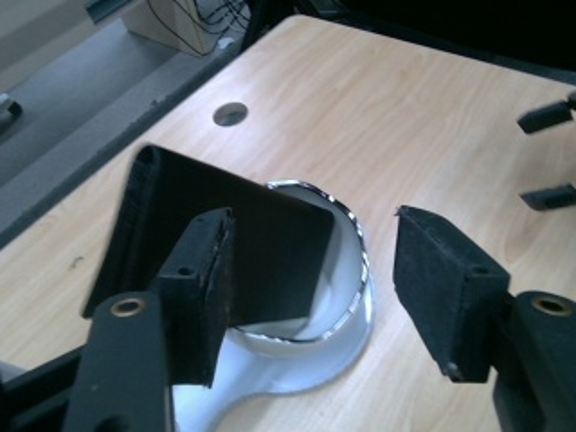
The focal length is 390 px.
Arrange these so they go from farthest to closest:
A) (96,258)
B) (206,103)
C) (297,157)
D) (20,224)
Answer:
1. (20,224)
2. (206,103)
3. (297,157)
4. (96,258)

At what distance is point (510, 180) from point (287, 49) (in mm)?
376

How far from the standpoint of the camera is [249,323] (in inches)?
10.95

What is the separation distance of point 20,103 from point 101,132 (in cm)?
51.3

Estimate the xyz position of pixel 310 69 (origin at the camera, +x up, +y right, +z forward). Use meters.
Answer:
(0.214, 0.032, 0.568)

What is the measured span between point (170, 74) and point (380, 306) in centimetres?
151.1

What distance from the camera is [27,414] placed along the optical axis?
0.189 ft

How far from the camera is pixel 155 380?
0.052 metres

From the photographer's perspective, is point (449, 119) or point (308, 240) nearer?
point (308, 240)

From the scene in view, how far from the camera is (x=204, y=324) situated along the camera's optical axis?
0.240ft

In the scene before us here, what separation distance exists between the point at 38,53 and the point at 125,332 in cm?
143.0

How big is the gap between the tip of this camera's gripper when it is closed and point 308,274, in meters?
0.214

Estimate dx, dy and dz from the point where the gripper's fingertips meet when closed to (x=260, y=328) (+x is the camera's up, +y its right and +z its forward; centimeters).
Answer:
(-7.8, -2.8, 18.1)

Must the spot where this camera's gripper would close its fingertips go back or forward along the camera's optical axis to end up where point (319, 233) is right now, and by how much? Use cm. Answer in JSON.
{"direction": "forward", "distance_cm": 20.4}

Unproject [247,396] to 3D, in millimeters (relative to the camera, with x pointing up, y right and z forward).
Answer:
(-147, -33, 316)

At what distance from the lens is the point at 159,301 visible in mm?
69

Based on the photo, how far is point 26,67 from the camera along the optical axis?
1.156 m

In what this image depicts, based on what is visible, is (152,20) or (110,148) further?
(152,20)

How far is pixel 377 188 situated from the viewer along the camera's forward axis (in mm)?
428

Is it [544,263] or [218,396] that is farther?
[544,263]

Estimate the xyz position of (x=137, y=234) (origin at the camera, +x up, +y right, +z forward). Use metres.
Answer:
(-0.009, -0.071, 0.181)

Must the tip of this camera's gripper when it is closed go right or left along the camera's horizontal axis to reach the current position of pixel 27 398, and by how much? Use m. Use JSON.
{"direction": "left", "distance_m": 0.048}

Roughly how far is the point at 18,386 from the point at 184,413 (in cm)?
28.5

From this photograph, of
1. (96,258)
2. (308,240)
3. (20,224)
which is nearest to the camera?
(308,240)

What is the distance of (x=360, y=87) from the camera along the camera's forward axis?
0.529 metres

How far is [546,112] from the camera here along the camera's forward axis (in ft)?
1.216

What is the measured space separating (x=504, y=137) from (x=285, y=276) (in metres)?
0.317
